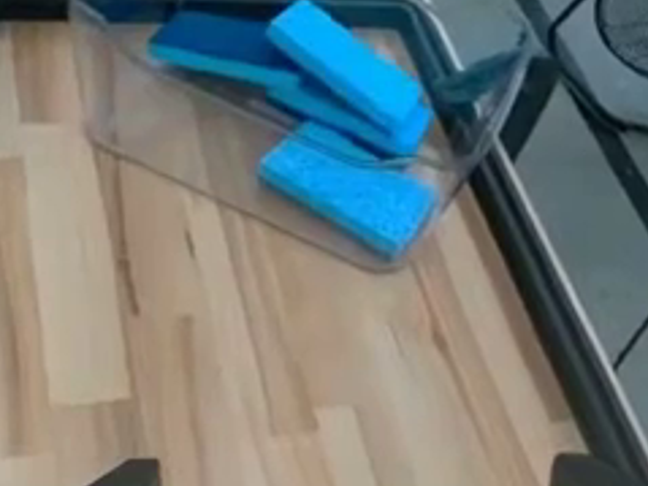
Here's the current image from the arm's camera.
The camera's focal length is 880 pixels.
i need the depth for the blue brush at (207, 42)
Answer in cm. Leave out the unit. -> 59
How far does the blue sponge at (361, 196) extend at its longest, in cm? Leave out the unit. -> 10
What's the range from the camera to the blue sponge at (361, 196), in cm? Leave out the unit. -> 55
